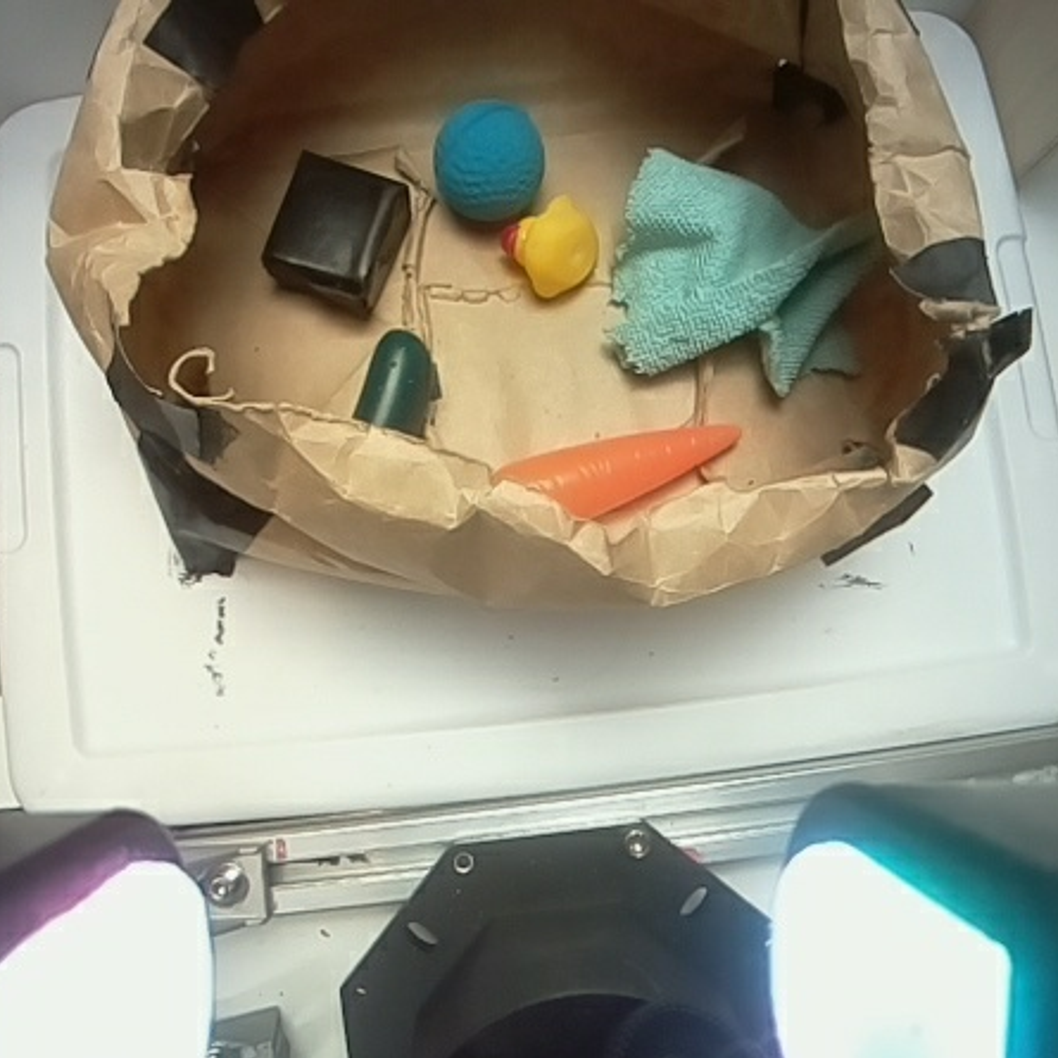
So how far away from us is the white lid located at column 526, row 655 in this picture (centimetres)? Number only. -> 30
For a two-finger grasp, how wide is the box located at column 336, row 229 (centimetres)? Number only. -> 5
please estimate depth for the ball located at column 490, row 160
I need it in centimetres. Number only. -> 27
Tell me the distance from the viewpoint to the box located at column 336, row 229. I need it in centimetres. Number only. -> 28
